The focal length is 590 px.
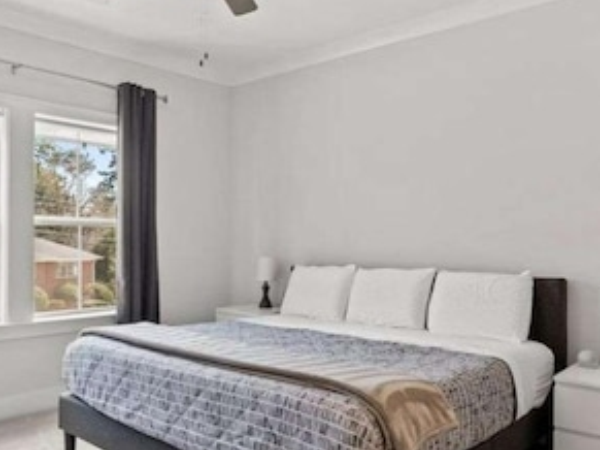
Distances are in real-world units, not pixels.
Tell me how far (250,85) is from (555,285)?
2.97 meters

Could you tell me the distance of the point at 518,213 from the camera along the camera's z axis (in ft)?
12.2

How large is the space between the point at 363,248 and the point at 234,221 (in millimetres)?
1375

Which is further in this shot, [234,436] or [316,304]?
[316,304]

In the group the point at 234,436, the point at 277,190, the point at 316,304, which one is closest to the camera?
the point at 234,436

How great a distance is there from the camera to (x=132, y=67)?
4.47 meters

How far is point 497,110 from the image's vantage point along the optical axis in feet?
12.5

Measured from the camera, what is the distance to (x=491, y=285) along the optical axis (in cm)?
352

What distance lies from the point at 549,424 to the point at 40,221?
3.41 m

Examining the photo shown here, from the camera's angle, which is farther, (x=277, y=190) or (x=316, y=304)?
(x=277, y=190)

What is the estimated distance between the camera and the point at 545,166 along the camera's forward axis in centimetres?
362

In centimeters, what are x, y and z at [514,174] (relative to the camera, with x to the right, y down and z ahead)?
(127, -29, 373)

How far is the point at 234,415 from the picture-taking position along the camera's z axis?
2172mm

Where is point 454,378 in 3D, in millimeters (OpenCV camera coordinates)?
(624, 641, 2474)

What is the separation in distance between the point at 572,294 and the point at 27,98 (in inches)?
142

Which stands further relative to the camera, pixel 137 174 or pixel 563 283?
pixel 137 174

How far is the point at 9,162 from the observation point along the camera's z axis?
3.71 m

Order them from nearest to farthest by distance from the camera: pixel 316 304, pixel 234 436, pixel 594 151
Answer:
pixel 234 436 → pixel 594 151 → pixel 316 304

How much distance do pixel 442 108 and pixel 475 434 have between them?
227cm

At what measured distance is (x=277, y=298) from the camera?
485 centimetres

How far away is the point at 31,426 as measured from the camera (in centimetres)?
349

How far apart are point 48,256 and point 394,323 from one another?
243cm

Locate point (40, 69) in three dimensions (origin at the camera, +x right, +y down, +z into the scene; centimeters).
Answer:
(-178, -105, 386)
